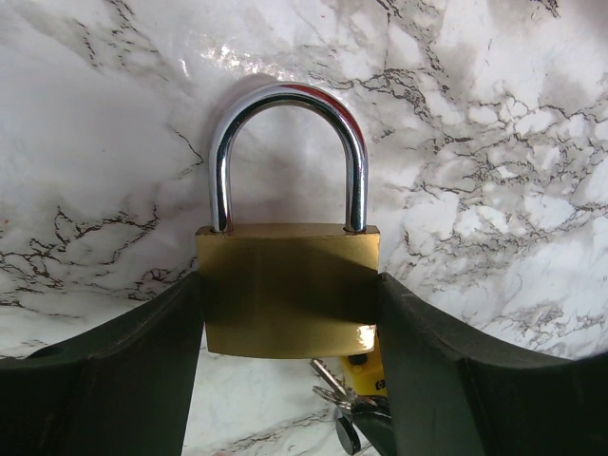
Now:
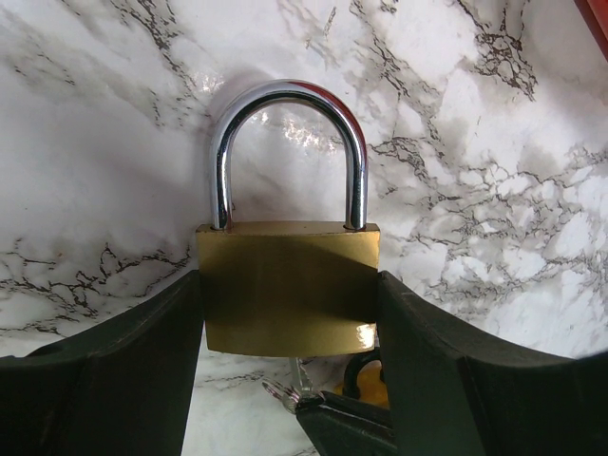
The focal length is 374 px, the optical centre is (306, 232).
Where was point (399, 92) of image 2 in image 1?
[388, 12]
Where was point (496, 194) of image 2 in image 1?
[514, 133]
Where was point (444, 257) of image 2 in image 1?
[455, 208]
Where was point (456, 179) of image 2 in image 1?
[465, 117]
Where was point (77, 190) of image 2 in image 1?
[11, 147]
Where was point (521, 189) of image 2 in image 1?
[543, 126]
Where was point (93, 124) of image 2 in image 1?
[14, 67]
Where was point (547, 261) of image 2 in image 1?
[576, 208]
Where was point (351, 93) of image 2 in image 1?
[329, 16]
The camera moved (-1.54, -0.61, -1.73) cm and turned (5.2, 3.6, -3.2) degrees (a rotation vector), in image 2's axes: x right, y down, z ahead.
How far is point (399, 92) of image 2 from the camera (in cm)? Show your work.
Same point in image 1: (388, 12)
Lens distortion: small
With the camera's turn undone = (388, 12) rotated by (-5.2, -3.6, 3.2) degrees = (371, 62)
Parallax in y = 62 − 92 = -30 px
Pixels from centre = 62 − 232 = -170 px
Depth = (focal length × move down − pixels from centre × move ahead) ÷ parallax = (374 × (-0.61) − (-170) × (-1.73)) ÷ (-30) = (-228.14 − 294.1) ÷ (-30) = -522.24 ÷ (-30) = 17.4 cm
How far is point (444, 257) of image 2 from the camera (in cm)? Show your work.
Same point in image 1: (455, 208)
Lens distortion: small
With the camera's turn undone = (455, 208) rotated by (-5.2, -3.6, 3.2) degrees = (428, 250)
Parallax in x = 428 − 444 = -16 px
Pixels from centre = 428 − 306 = 122 px
Depth = (focal length × move right − pixels from centre × move ahead) ÷ parallax = (374 × (-1.54) − 122 × (-1.73)) ÷ (-16) = (-575.96 − (-211.06)) ÷ (-16) = -364.9 ÷ (-16) = 22.8 cm
